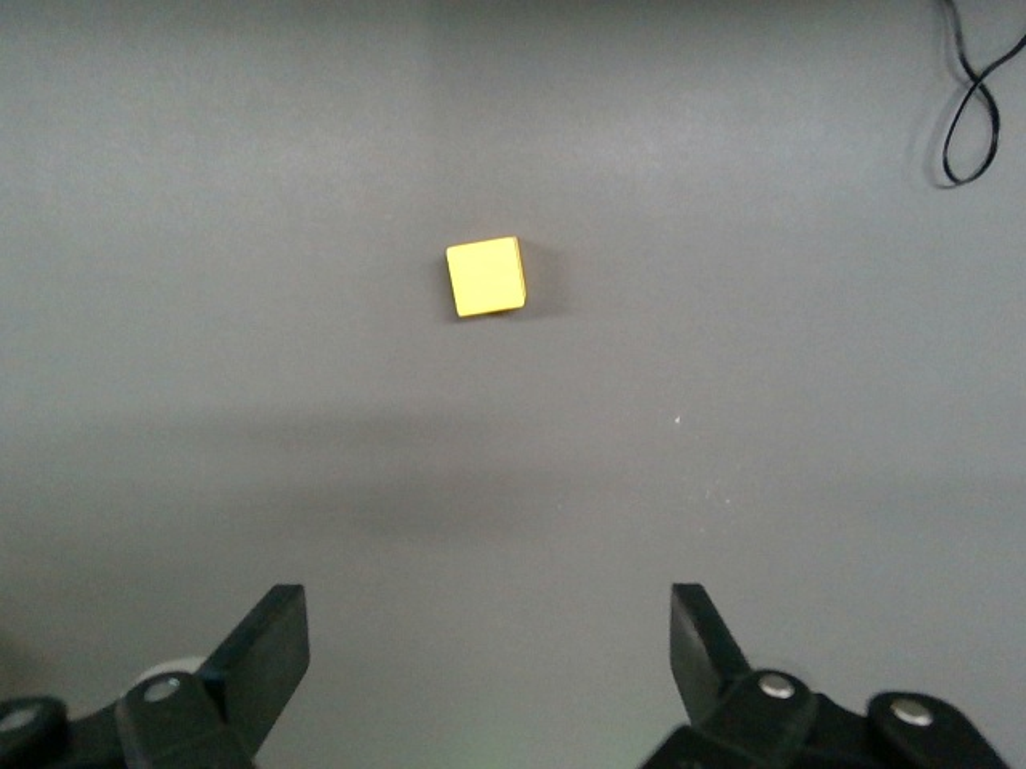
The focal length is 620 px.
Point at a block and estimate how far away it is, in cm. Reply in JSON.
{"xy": [486, 271], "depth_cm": 44.8}
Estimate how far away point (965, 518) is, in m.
0.529
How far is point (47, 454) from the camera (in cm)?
54.1
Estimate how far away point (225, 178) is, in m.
0.482
